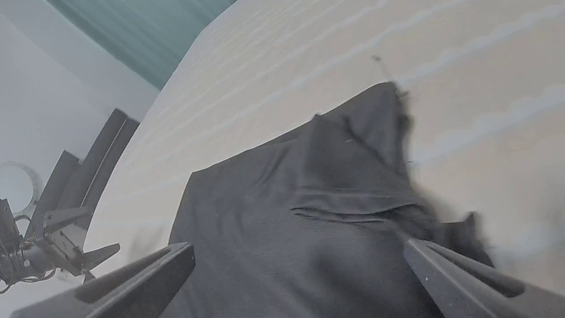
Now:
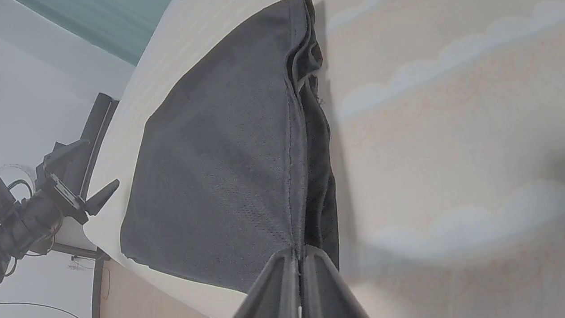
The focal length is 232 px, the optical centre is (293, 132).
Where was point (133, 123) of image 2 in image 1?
[160, 161]
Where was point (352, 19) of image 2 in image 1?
[499, 131]
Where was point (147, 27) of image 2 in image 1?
[173, 51]
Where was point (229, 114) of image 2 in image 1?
[357, 229]
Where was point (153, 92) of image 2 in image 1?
[190, 134]
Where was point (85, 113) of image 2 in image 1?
[98, 126]
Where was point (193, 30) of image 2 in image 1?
[243, 73]
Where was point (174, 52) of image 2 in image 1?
[217, 93]
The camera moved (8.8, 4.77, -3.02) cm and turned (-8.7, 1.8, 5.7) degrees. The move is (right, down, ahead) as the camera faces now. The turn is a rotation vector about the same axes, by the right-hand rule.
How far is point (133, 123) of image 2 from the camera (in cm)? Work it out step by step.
Match in image 1: (160, 161)
Lens distortion: too large to triangulate
Depth ≈ 50.7 cm
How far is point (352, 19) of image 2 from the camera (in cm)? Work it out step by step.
Match in image 1: (499, 131)
Lens distortion: too large to triangulate
Depth ≈ 15.3 cm
